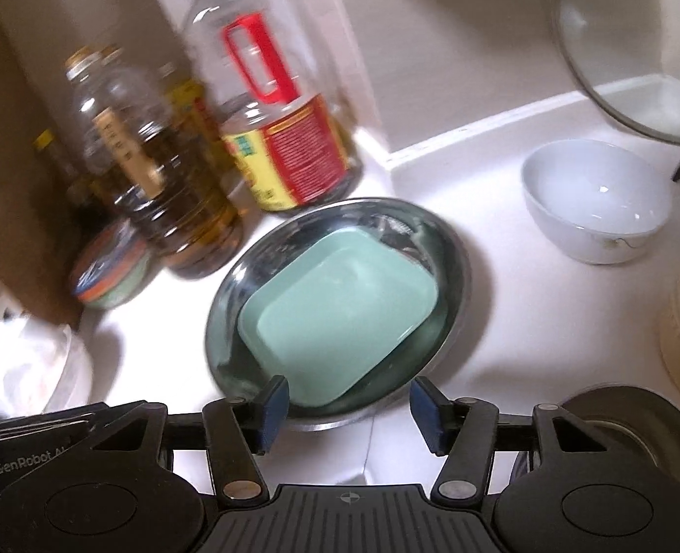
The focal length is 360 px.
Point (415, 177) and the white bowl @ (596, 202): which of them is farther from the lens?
point (415, 177)
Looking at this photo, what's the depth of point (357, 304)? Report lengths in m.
0.290 m
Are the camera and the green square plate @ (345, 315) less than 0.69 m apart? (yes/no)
yes
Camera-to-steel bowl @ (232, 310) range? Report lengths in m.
0.307 m
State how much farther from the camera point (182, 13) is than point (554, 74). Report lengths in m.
0.050 m
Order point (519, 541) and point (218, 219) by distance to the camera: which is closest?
point (519, 541)
